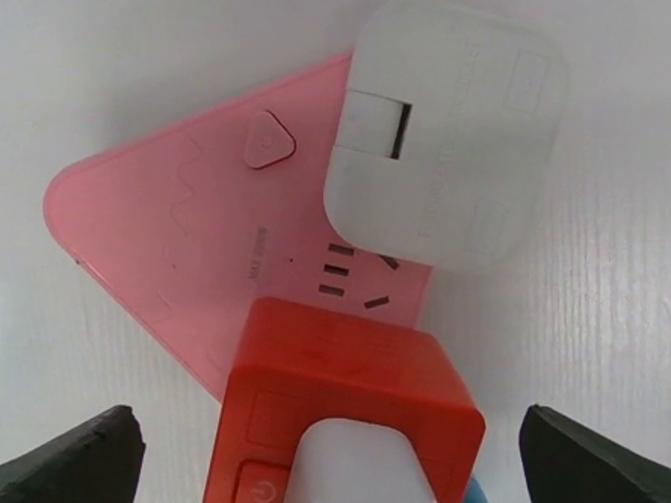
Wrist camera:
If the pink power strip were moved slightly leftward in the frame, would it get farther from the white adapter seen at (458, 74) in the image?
Yes.

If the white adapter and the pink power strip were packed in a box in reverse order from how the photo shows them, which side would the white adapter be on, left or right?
Left.

